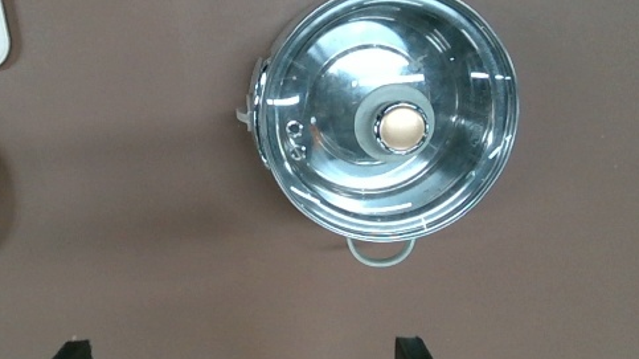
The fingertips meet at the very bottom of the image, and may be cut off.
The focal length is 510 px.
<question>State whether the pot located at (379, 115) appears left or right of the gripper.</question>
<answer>Should be right.</answer>
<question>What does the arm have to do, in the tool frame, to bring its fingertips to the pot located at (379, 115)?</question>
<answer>Move the gripper 3.9 inches right, 2.6 inches up and 10.9 inches forward.</answer>
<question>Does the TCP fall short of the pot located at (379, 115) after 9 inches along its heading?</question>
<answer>yes</answer>
